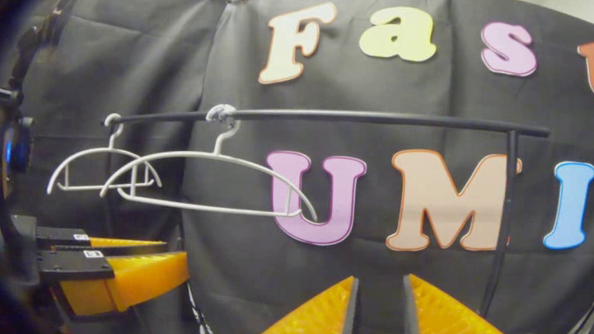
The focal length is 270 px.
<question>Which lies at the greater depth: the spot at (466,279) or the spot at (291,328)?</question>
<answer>the spot at (466,279)</answer>
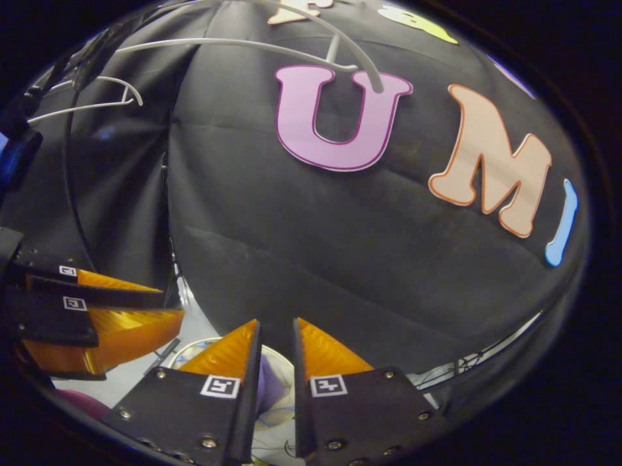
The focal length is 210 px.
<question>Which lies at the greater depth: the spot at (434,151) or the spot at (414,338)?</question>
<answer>the spot at (414,338)</answer>
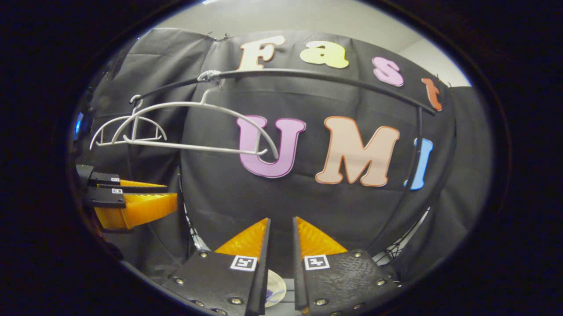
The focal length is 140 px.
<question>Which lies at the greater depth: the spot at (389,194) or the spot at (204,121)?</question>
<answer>the spot at (204,121)</answer>
